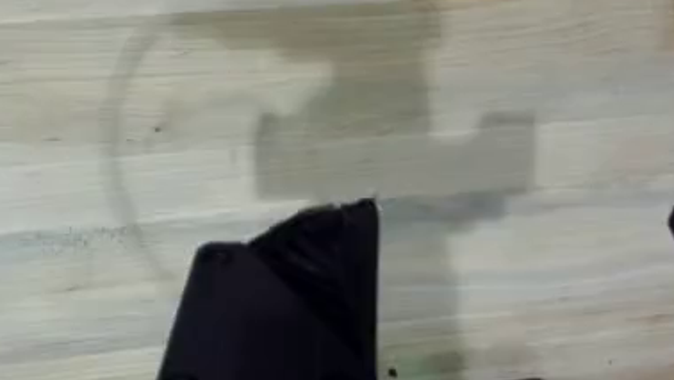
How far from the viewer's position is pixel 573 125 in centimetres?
46.1

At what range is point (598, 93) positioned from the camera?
0.46m

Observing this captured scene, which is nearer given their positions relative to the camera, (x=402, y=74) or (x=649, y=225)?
(x=402, y=74)

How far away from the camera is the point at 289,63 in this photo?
0.44 metres

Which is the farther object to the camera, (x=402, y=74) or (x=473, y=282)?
(x=473, y=282)

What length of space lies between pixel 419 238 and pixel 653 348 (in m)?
0.21

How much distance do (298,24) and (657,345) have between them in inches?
14.39

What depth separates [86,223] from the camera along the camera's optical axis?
45.8cm

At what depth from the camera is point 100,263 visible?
463 mm

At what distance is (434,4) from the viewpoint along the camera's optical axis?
44.0 centimetres

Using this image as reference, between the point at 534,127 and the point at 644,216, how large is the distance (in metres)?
0.11

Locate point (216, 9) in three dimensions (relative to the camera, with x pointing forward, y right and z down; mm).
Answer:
(435, -80, -120)

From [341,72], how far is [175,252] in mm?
171

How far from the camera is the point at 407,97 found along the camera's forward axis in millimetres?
451

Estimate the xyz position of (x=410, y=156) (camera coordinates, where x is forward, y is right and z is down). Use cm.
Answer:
(45.9, 5.3, -2.4)

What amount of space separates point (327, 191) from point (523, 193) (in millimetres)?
143

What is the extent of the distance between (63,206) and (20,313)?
0.08 meters

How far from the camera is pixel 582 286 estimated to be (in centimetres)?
48.4

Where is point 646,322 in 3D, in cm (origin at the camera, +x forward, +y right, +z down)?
(49.2, 24.0, 10.2)

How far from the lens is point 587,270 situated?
18.96 inches
